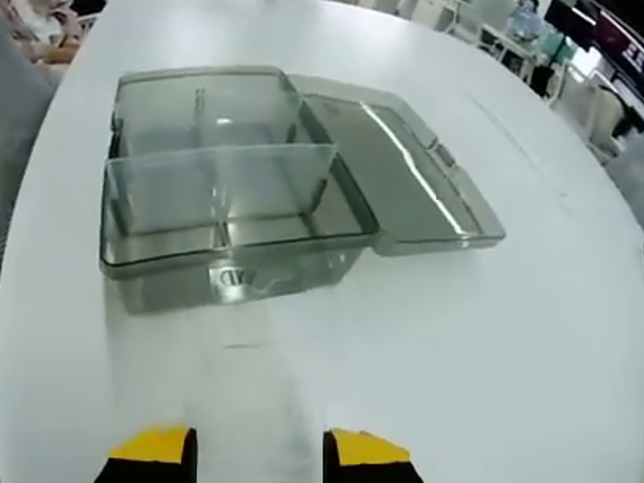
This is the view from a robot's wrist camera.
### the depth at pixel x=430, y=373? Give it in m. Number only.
0.161

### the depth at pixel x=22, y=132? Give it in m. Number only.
0.191

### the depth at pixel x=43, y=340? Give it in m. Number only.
0.109

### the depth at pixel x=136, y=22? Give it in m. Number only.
0.375

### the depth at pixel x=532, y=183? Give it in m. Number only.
0.355

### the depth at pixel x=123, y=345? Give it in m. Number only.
0.123

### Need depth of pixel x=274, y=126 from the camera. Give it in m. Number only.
0.237

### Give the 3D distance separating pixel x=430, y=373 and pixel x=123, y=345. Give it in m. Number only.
0.154

